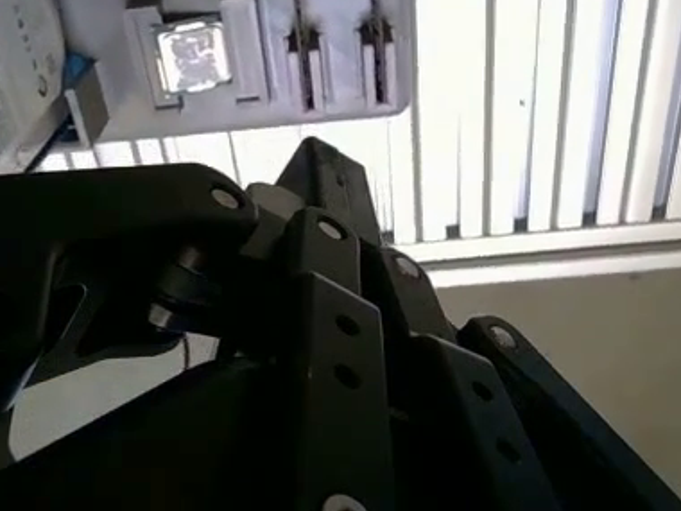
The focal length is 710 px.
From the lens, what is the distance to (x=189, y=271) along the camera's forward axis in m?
0.105

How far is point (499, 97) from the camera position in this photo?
0.378 meters

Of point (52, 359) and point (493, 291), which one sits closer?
point (52, 359)

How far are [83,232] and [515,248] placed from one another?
0.375 m

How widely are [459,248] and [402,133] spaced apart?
86 mm

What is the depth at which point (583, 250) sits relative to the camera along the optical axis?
445 millimetres

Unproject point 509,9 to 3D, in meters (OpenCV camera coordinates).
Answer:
(0.084, -0.122, 0.350)

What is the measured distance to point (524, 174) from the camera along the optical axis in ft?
1.340

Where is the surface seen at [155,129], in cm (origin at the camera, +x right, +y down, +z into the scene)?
(-10.0, -6.8, 37.3)

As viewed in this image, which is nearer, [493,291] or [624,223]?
[624,223]

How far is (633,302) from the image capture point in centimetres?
47.9

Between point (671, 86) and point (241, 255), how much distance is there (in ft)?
1.115

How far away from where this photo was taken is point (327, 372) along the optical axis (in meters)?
0.082

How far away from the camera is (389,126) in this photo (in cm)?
38.6

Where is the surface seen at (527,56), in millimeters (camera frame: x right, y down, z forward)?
(96, -103, 365)

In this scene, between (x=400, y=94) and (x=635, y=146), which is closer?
(x=400, y=94)

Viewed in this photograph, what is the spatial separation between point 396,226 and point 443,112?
77mm

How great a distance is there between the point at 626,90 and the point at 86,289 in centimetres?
35.0

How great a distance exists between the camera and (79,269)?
0.296 ft

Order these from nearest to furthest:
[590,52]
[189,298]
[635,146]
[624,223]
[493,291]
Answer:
[189,298] → [590,52] → [635,146] → [624,223] → [493,291]

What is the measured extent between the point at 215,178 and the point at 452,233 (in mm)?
329

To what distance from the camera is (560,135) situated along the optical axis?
1.292 feet

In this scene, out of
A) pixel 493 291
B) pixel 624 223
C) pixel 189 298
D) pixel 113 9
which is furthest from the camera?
pixel 493 291
